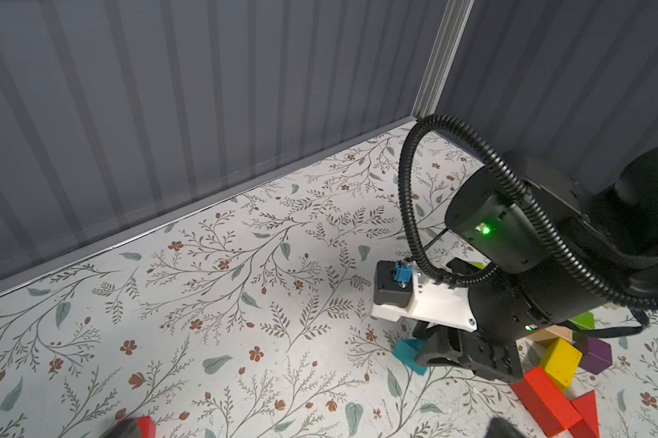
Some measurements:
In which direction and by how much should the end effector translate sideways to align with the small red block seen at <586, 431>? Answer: Around 29.1 cm to the right.
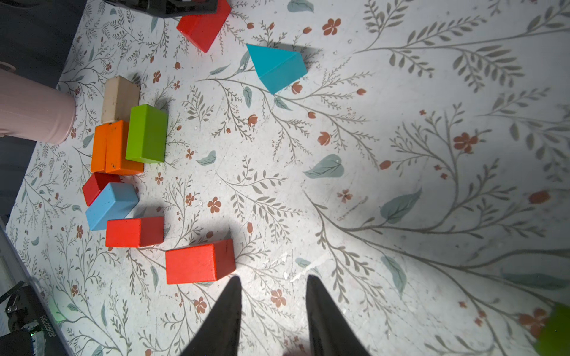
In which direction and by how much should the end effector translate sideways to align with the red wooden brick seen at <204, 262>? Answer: Around 6.3 cm to the left.
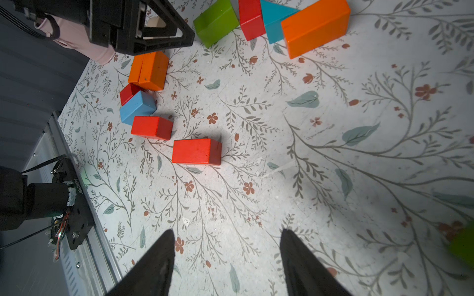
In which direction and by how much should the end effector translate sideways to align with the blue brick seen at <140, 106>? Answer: Around 14.9 cm to the left.
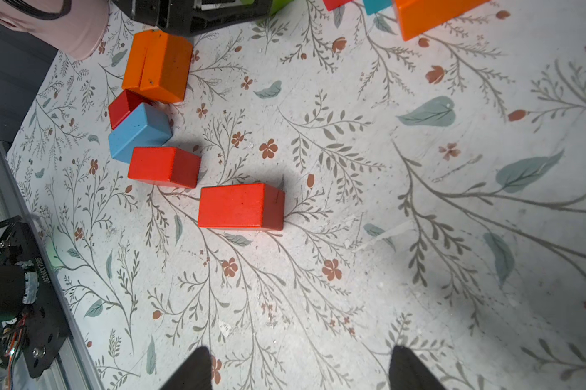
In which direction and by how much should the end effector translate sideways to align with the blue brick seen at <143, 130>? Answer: Around 15.4 cm to the left.
